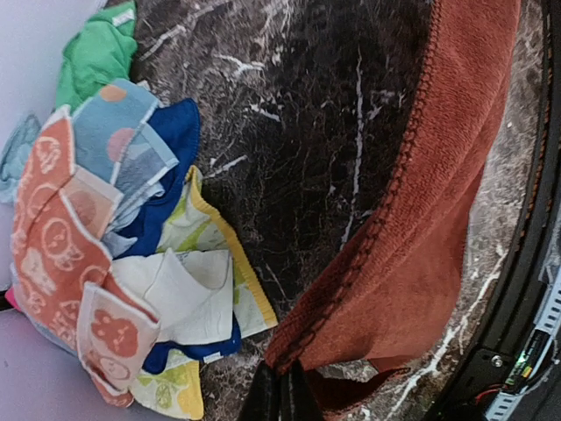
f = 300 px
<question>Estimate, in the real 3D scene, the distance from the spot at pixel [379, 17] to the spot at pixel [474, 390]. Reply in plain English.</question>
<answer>Going straight from the spot at pixel [379, 17] to the spot at pixel [474, 390] covers 471 mm.</answer>
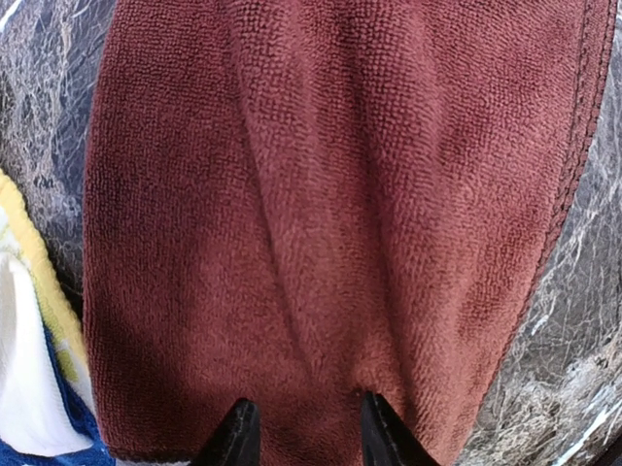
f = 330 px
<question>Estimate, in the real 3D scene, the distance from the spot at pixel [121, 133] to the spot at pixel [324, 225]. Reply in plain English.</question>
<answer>Going straight from the spot at pixel [121, 133] to the spot at pixel [324, 225] covers 63 mm.</answer>
